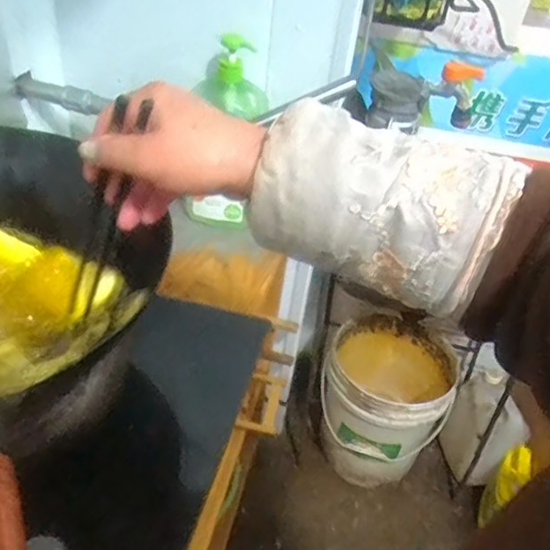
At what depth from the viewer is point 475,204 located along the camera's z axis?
316mm

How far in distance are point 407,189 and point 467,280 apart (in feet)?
0.212

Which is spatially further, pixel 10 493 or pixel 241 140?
pixel 241 140

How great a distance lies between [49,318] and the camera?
1.649 ft

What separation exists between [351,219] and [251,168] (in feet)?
0.218

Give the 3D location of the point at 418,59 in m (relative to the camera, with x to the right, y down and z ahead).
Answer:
(0.285, -0.429, 1.117)

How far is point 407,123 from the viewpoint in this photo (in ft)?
2.775

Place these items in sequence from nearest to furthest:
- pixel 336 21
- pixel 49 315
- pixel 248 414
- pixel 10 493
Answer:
pixel 10 493
pixel 49 315
pixel 336 21
pixel 248 414

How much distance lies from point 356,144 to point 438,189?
0.053 meters

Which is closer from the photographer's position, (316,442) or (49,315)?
(49,315)

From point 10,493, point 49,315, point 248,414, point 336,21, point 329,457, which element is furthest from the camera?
point 329,457

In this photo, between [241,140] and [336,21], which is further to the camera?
[336,21]

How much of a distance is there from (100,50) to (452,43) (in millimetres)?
694

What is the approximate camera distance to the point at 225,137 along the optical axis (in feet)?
1.130

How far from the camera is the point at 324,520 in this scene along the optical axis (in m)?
1.411

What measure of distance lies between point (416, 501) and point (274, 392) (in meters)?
0.687

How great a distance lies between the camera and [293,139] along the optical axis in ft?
1.064

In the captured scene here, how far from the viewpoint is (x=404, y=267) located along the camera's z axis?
0.339m

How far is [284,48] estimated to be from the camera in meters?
0.794

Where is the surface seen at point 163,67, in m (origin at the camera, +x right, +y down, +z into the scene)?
(-0.171, -0.319, 0.862)

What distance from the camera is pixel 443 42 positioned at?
1.144 metres

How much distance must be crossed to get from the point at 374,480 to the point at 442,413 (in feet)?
0.978

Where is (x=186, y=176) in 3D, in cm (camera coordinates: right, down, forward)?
(-5.5, -6.1, 35.0)
